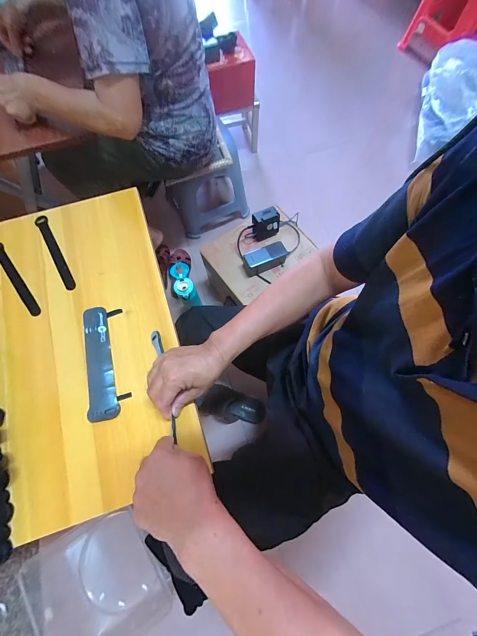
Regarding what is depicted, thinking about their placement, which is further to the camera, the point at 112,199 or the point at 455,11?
the point at 455,11

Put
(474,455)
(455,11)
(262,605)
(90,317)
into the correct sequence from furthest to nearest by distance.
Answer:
(455,11) > (90,317) > (262,605) > (474,455)

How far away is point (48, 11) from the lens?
630 mm

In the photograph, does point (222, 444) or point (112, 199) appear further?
point (222, 444)

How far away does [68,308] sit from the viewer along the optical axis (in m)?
0.483

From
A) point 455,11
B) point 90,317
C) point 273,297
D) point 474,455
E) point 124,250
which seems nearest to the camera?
point 474,455

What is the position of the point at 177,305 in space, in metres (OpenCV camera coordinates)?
(-0.234, -0.045, 1.003)

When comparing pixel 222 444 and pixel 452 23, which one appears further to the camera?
pixel 452 23

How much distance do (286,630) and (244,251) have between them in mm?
820

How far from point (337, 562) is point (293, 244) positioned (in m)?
1.067

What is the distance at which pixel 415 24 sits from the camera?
153.7cm

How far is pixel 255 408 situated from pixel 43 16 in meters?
1.137

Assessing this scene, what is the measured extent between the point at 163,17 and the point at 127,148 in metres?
0.253

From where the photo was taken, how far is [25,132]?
24.36 inches

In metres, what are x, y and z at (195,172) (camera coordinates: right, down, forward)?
(-0.133, -0.460, 0.840)

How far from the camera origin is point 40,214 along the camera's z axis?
56.6 centimetres

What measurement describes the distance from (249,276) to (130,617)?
1041 mm

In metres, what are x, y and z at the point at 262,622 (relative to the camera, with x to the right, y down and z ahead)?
(0.020, 0.256, 0.196)

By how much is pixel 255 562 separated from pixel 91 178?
98.8cm

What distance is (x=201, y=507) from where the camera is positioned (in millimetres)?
250

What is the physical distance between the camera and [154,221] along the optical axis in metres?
1.498

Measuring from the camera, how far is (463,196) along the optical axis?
0.679 feet

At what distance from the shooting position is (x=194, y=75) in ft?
2.120
